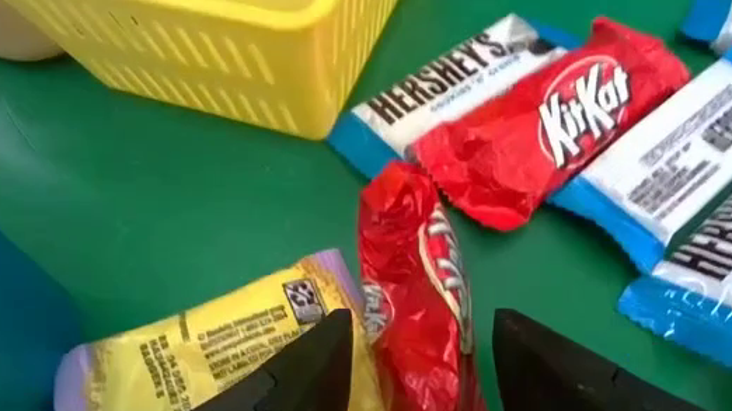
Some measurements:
Q1. Does the red candy seen at column 502, row 156 fit in 2.7 inches of space side to side?
A1. yes

Q2. How far off is the red candy seen at column 502, row 156 from whoever took this picture? Roughly is fine.
A2. 5 inches

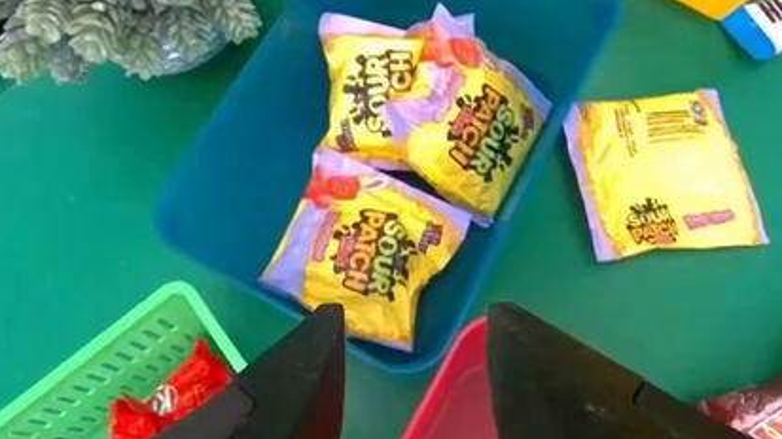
Q3. Does the yellow packet seen at column 665, row 190 fit in 2 inches of space side to side?
A3. no

Q4. How far off is the yellow packet seen at column 665, row 190 from whoever took this picture? Roughly is fine.
A4. 11 inches

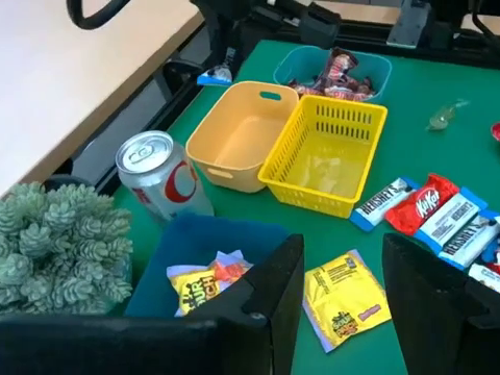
Q5. Does the yellow Sour Patch packet seen at column 346, row 307 fit in 2 inches of space side to side?
A5. no

Q6. How far off is the blue bin seen at column 302, row 64 from whoever took this picture? Roughly is fine.
A6. 21 inches

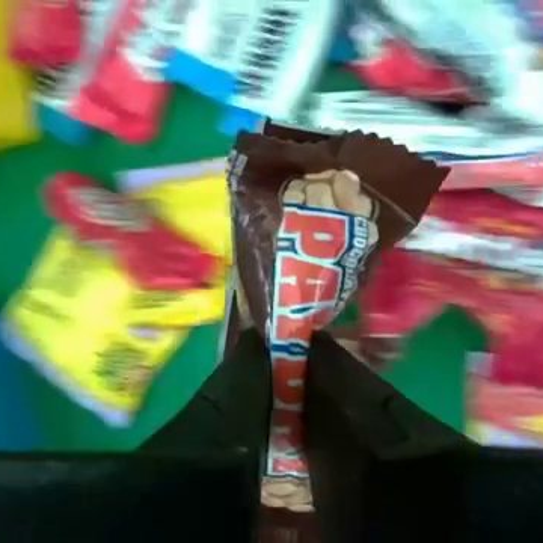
Q7. Does the red sweet seen at column 109, row 219 fit in 0.5 inches of space side to side?
A7. no

Q8. How far off is the red sweet seen at column 109, row 219 from whoever took this picture? Roughly is fine.
A8. 8 inches

